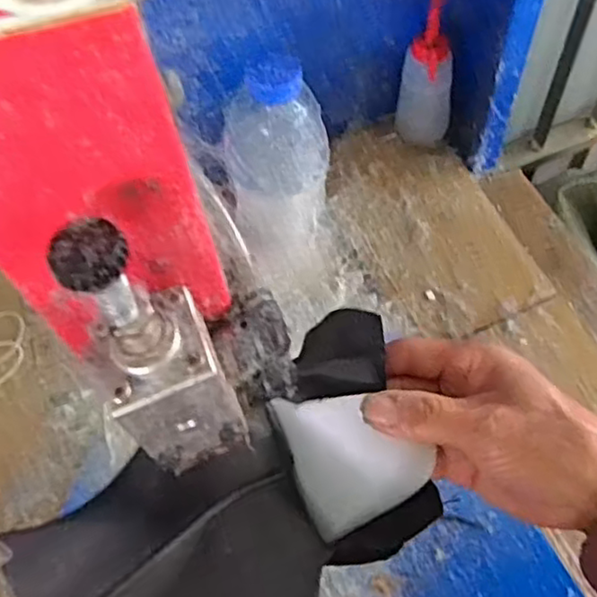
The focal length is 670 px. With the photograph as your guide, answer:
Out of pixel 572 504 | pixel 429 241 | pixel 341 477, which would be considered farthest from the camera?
pixel 429 241

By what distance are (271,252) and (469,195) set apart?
19.6 centimetres

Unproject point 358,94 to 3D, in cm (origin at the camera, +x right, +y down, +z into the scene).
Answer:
(5.9, -19.9, 62.6)

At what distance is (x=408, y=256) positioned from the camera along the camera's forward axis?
0.599 meters

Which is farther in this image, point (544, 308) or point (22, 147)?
point (544, 308)

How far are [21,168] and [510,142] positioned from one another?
33.40 inches

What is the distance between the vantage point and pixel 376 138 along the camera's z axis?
65.6 cm

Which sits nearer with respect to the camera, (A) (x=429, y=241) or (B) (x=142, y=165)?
(B) (x=142, y=165)

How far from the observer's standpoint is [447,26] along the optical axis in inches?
23.43

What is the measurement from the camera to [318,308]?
0.578 metres

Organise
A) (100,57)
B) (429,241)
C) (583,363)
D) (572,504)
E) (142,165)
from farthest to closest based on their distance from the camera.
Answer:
(429,241) > (583,363) > (572,504) > (142,165) > (100,57)

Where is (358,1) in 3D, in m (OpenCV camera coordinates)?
(0.051, -0.253, 0.541)

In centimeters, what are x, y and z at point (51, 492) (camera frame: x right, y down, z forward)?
(-17.7, 13.7, 51.9)

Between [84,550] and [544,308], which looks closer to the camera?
[84,550]

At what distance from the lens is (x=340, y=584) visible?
0.476m

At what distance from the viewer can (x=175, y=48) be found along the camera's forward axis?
51.1 centimetres

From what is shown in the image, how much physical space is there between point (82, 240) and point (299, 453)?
226 mm

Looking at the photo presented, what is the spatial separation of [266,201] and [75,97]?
396 millimetres

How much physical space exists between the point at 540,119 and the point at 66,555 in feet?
2.492

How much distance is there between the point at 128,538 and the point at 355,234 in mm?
352

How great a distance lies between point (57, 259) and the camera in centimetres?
16.6

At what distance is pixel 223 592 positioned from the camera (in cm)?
32.8

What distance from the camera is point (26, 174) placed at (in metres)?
0.166
